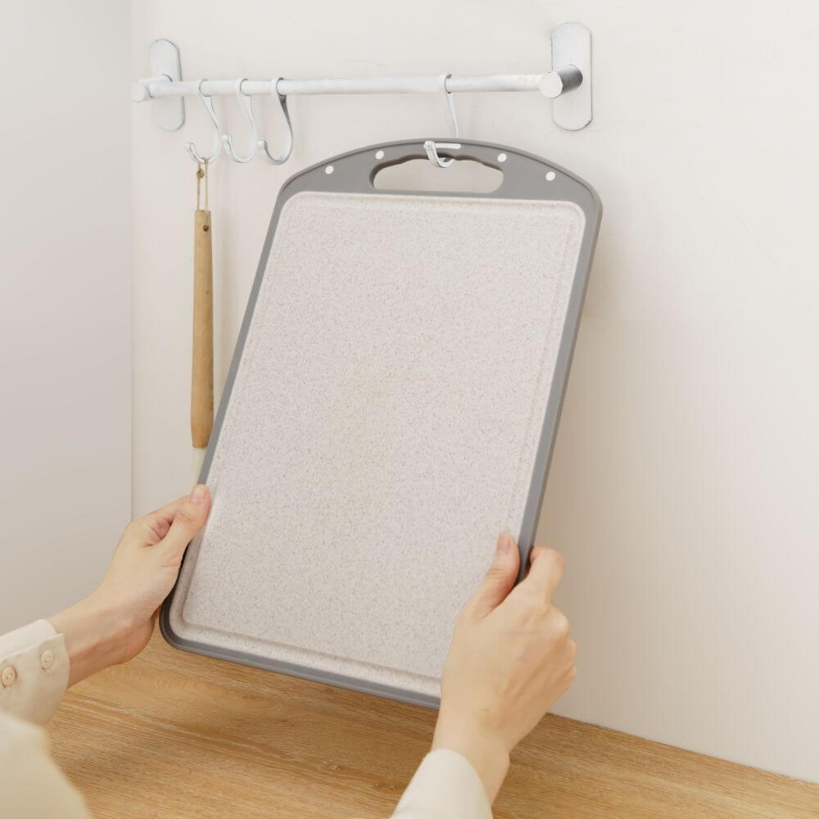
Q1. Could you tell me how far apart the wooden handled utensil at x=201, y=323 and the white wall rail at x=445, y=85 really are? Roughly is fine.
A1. 32 centimeters

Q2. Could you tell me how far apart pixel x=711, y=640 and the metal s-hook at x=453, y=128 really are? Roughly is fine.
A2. 45 centimeters

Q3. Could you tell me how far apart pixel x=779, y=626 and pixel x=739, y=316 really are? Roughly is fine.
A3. 24 centimeters

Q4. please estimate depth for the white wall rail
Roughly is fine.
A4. 110 centimeters

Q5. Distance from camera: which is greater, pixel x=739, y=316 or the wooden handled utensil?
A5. the wooden handled utensil

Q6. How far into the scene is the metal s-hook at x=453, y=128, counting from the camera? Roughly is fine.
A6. 112 centimeters

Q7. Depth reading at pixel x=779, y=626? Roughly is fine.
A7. 108 centimeters

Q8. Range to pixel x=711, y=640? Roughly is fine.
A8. 111 centimeters

